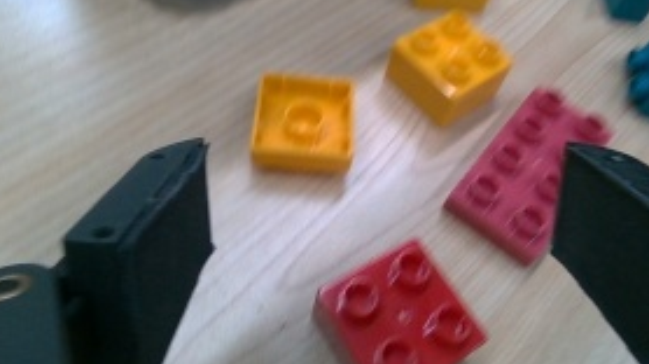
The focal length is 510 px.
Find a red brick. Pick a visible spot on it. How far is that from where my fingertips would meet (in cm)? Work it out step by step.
Where the fingertips would meet: at (381, 178), depth ≈ 11.4 cm
Red brick: at (400, 323), depth ≈ 12.4 cm
Forward = object depth - fingertip depth = 12.4 - 11.4 = 1.0 cm
Right of the fingertips ≈ 0.6 cm
Down from the fingertips ≈ 3.6 cm
Straight-line distance = sqrt(forward^2 + right^2 + down^2) = sqrt(1.0^2 + 0.6^2 + 3.6^2) = 3.8 cm
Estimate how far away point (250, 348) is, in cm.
13.5
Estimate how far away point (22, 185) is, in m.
0.15
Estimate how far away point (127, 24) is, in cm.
19.7
